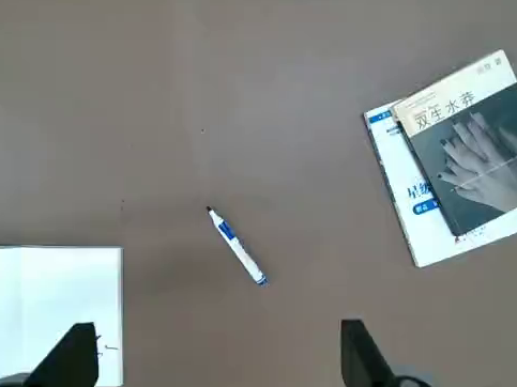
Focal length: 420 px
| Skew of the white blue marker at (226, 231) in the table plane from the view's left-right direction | 55° |
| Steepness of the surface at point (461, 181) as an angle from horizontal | 4° |
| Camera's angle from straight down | 6° |
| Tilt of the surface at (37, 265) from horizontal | 1° |
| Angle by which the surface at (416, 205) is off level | 2° |
